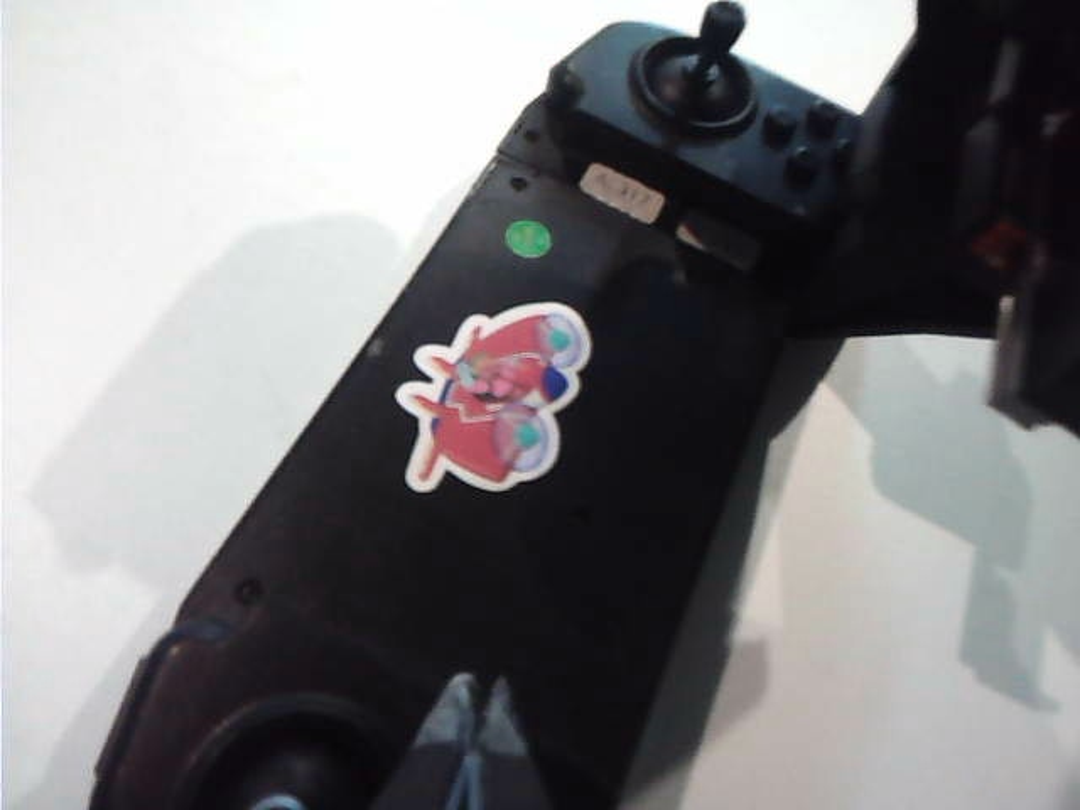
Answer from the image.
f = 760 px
Prompt: Report x, y, z in cm for the remote control, relative to the camera, with axes x right, y up, z forward.
Response: (0.1, -2.8, 14.4)

Prompt: Give the cartoon sticker's coordinates in the camera frame, in cm, with axes x right, y up, z forward.
Response: (-1.2, 0.3, 15.5)

